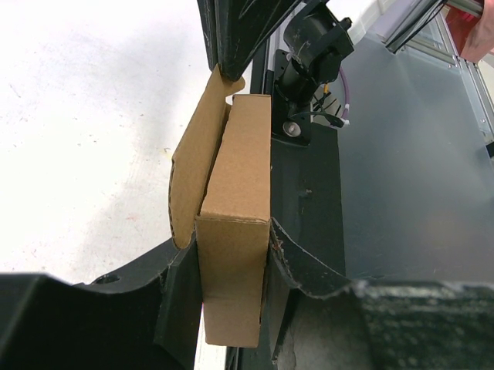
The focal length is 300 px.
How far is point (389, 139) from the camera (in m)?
0.547
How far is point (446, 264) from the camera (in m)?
0.458
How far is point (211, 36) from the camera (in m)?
0.183
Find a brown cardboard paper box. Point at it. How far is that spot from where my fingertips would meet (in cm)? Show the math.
Where the fingertips would meet: pixel (235, 223), depth ≈ 14.9 cm
Brown cardboard paper box: pixel (220, 180), depth ≈ 11.8 cm
Ahead = object depth - fingertip depth = 11.8 - 14.9 = -3.1 cm
Right of the fingertips ≈ -0.5 cm
Down from the fingertips ≈ -2.0 cm
Distance = sqrt(ahead^2 + right^2 + down^2) = sqrt((-3.1)^2 + (-0.5)^2 + (-2.0)^2) = 3.7 cm
